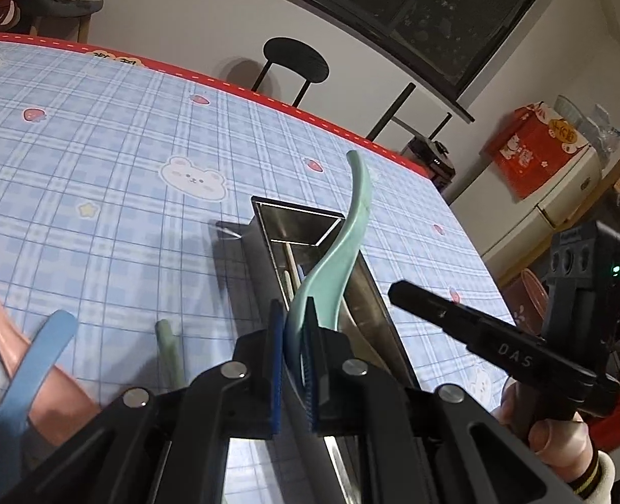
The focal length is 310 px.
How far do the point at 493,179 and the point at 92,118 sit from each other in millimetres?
1980

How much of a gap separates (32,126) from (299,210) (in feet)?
0.892

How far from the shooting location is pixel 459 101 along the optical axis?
1.529 m

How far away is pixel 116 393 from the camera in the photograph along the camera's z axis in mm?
134

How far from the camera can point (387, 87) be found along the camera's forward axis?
1296 mm

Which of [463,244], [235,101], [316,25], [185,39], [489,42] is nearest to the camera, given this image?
[235,101]

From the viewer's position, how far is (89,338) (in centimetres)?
14.2

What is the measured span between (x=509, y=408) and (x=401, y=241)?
28.3 cm

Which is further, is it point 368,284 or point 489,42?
point 489,42

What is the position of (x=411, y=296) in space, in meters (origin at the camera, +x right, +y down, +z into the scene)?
(0.067, 0.029, 0.196)

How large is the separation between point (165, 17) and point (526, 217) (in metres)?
1.967

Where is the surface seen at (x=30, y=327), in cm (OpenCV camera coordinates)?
(-15.7, 4.7, 12.0)

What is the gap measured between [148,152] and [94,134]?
2.34 inches

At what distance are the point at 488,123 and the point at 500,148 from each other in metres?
0.170

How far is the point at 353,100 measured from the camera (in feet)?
4.301

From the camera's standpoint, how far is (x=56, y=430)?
3.57 inches

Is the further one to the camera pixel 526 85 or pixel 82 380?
pixel 526 85

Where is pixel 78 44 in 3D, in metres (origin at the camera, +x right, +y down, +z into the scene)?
(-0.353, -0.316, 0.298)

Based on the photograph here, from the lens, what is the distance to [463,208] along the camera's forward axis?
1.833m

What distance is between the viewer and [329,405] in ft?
0.245

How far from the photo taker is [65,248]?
160 mm

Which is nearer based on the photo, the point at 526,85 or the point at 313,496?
the point at 313,496

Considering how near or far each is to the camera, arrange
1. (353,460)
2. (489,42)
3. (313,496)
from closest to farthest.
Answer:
(313,496)
(353,460)
(489,42)
